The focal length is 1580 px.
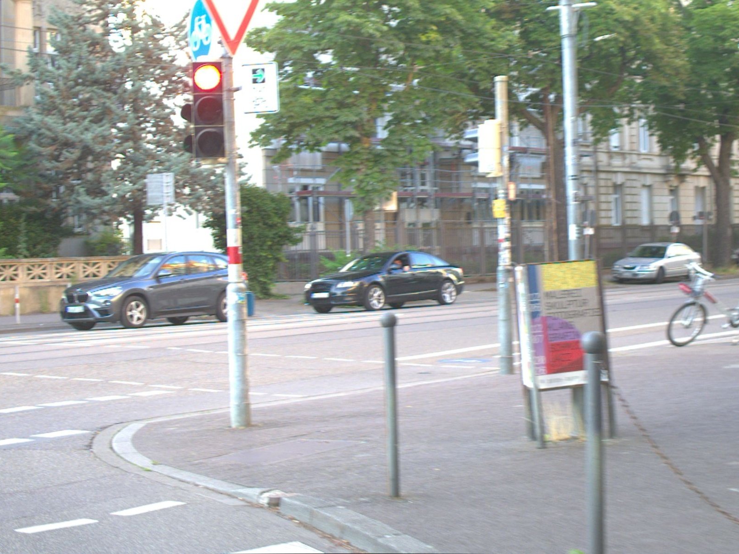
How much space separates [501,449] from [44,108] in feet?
106

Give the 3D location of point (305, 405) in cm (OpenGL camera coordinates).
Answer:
(-64, -127, -1576)

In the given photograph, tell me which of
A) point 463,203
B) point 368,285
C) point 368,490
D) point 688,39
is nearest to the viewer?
point 368,490

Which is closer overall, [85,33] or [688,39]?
[85,33]

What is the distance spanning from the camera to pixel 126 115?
42261 millimetres

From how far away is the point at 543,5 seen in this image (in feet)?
166

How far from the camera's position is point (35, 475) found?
11042 mm

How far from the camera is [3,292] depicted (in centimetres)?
3867

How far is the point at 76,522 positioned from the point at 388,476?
2024mm

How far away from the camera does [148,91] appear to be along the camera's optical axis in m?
41.5

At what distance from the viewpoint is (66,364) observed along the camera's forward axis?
21.6 metres

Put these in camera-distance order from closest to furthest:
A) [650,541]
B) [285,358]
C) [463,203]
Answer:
[650,541], [285,358], [463,203]

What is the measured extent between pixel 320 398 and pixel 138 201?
25.8 meters

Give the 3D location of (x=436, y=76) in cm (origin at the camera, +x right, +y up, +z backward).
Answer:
(198, 585, -4652)

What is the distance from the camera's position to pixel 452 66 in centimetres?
4799

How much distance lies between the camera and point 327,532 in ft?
28.0

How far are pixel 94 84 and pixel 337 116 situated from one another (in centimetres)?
675

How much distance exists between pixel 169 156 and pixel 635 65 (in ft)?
65.0

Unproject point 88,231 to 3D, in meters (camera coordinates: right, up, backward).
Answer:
(-7.85, 1.26, -44.08)

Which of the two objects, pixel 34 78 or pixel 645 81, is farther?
pixel 645 81

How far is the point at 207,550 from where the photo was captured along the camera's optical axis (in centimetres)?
805

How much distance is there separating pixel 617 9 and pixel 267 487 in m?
41.4
